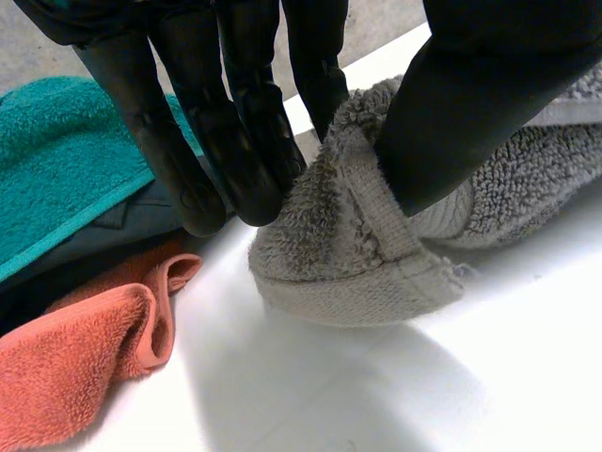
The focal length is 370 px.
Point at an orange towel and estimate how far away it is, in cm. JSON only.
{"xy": [75, 358], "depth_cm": 17.1}
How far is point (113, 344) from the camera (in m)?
0.180
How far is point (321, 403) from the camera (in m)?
0.141
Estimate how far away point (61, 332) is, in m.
0.172
